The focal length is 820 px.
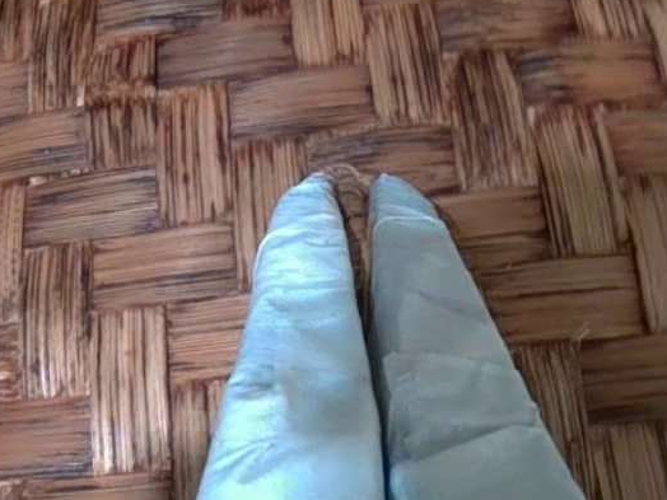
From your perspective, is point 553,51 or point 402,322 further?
point 553,51

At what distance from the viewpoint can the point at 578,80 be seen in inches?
6.13

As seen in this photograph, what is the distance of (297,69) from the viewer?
15.6 centimetres

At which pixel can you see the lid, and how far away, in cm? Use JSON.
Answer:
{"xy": [36, 204], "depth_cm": 14.9}

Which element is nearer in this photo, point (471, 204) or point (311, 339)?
point (311, 339)

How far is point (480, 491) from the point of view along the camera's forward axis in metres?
0.09

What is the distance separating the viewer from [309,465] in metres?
0.09

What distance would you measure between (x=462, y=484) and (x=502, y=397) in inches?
0.55

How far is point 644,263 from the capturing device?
14.6 centimetres

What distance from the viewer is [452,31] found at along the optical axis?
0.16m

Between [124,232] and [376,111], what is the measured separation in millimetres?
51

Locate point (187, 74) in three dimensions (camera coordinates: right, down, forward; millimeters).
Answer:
(-28, -34, 156)

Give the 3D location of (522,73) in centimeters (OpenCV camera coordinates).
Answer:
(3.5, -3.3, 15.6)

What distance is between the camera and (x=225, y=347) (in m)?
0.14

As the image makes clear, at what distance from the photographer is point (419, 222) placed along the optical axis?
12.5 cm

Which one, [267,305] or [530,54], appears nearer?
[267,305]

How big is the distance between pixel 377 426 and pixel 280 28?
91 mm

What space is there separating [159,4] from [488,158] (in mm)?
72
